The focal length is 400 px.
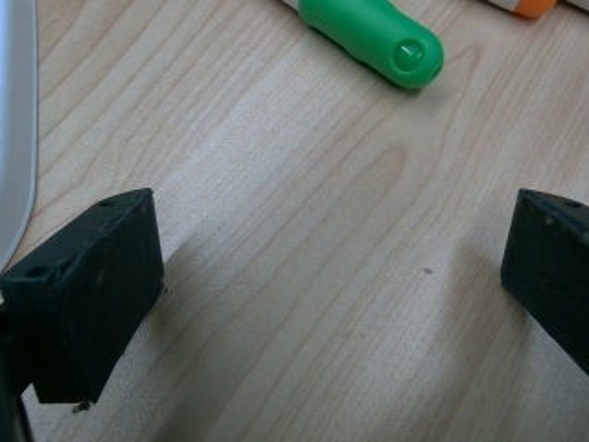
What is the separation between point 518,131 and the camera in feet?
0.375

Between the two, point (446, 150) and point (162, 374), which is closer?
point (162, 374)

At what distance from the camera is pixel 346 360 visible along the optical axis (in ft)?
0.296

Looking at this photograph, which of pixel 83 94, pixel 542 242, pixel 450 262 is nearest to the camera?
pixel 542 242

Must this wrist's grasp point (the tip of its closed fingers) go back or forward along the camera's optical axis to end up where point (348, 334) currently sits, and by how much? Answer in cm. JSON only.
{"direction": "back", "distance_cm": 1.9}

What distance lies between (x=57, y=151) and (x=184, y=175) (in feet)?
0.124

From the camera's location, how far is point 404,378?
8.9 centimetres

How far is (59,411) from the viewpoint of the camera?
0.279 feet

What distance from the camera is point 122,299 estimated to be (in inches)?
2.76

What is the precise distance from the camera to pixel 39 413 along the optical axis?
0.084 m

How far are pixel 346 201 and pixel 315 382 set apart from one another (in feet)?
0.149

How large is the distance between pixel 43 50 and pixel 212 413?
0.405 ft

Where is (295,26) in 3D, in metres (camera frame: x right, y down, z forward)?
(0.000, -0.065, 0.132)

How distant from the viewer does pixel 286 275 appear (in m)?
0.099

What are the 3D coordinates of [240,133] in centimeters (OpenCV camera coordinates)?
(-1.6, -2.5, 11.5)

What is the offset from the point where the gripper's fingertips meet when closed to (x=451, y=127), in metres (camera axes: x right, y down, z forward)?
(0.033, -0.029, 0.004)

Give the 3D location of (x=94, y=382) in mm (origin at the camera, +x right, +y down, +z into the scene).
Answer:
(-31, 25, 62)

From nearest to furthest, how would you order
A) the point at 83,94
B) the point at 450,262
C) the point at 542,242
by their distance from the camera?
the point at 542,242
the point at 450,262
the point at 83,94

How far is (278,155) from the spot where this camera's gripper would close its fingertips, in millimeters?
26

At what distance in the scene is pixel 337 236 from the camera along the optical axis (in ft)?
0.336

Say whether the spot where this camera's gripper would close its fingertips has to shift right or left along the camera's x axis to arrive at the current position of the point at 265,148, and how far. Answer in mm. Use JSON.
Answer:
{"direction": "left", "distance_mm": 21}

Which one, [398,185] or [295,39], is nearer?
[398,185]

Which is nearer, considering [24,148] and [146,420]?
[146,420]

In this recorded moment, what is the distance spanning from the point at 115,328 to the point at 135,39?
102mm

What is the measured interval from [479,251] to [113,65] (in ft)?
0.399

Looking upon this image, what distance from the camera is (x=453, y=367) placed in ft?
0.293

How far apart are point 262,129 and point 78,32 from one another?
0.074 metres
